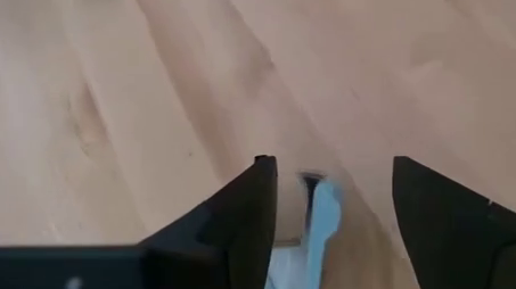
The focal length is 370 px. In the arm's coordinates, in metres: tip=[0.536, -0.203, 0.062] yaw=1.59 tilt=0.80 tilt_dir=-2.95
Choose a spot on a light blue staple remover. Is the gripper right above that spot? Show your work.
Light blue staple remover: pixel (321, 228)
Spot straight below the gripper: (351, 209)
Gap right in the picture ≈ -0.012 m
Gap up in the picture ≈ -0.009 m
Picture right, in the arm's axes = (cos(yaw), sin(yaw)) = (cos(1.59), sin(1.59)) = (-0.019, 1.000)
Picture up, in the arm's axes = (-sin(yaw), cos(yaw)) = (-1.000, -0.019)
Move = gap right × picture right + gap up × picture up = -0.012 × (-0.019, 1.000) + (-0.009) × (-1.000, -0.019) = (0.009, -0.012) m
Target = tip + move = (0.536, -0.203) + (0.009, -0.012) = (0.545, -0.215) m
Distance to move = √(0.009² + (-0.012)²) = 0.015 m
Lined up (within 0.02 m)? 0.015 < 0.02, so yes
